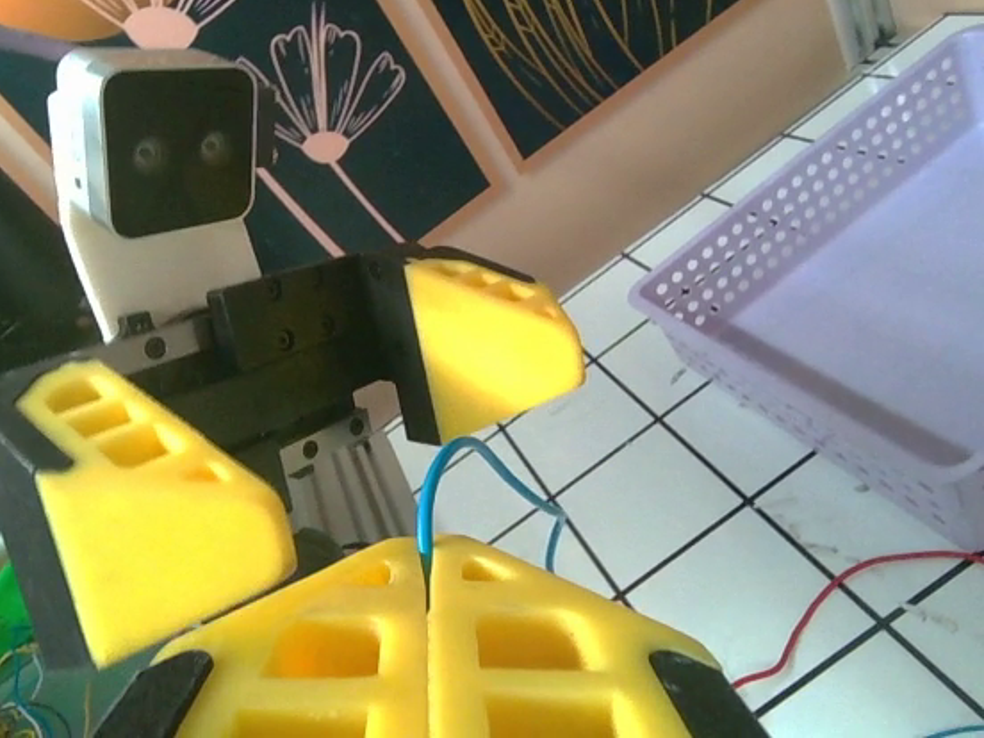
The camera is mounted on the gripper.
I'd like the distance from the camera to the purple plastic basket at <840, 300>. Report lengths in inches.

20.0 inches.

